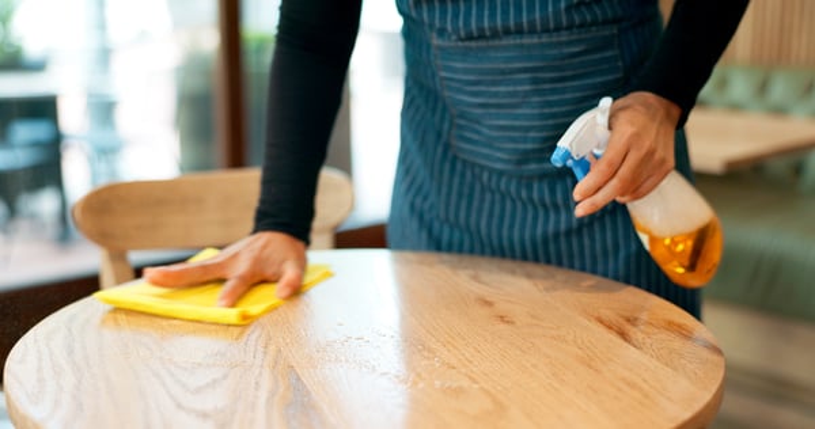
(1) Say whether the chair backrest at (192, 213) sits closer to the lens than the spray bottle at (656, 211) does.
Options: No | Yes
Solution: No
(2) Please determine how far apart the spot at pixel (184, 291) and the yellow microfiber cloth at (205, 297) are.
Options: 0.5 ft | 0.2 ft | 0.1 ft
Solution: 0.1 ft
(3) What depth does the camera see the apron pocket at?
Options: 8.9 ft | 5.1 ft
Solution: 5.1 ft
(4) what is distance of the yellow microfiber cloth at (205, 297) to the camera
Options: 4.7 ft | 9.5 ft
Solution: 4.7 ft
